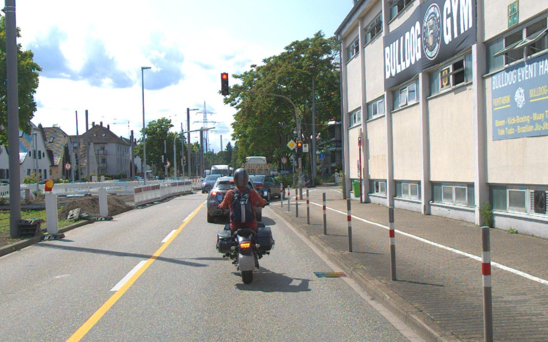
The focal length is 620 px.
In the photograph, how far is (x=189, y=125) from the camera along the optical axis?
69962mm

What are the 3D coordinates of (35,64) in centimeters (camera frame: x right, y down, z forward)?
(-1498, -639, 3831)

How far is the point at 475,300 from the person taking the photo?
7.10 metres

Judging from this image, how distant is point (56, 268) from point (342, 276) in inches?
202

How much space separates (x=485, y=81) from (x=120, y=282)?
10151mm

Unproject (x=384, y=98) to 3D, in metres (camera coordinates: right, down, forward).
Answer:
(4.40, -2.77, 24.99)

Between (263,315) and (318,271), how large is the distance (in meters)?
3.45

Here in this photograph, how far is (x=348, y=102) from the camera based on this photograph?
31.9 metres

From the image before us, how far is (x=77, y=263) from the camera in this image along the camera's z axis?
1162 cm

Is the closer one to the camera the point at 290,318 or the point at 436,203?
the point at 290,318

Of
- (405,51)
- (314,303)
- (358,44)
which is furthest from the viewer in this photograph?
(358,44)

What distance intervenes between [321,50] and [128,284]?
186 feet

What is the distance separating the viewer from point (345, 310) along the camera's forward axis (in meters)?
7.27

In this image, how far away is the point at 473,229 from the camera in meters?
14.3

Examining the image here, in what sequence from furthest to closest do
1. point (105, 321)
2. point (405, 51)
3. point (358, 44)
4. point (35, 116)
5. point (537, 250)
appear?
1. point (35, 116)
2. point (358, 44)
3. point (405, 51)
4. point (537, 250)
5. point (105, 321)

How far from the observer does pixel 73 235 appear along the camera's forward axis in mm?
17338

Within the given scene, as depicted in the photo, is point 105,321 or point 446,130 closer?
point 105,321

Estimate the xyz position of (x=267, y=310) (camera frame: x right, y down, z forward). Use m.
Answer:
(-0.08, 1.62, 7.52)

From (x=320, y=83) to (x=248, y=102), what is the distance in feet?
29.2

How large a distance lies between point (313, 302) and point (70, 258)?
20.7 feet

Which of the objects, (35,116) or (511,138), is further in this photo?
(35,116)

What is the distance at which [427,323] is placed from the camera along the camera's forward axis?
20.5ft

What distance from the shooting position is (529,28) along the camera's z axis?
13.1 metres
